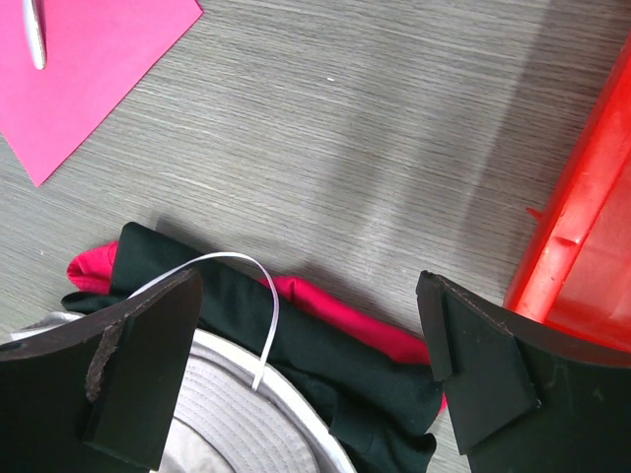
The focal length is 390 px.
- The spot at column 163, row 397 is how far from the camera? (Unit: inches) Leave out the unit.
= 4.5
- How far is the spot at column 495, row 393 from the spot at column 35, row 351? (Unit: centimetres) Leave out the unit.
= 9.7
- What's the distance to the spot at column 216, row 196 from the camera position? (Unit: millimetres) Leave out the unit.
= 269
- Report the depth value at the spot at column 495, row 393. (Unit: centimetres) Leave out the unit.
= 9.0
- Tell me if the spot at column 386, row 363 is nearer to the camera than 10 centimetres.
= No.
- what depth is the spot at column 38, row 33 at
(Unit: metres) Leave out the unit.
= 0.276
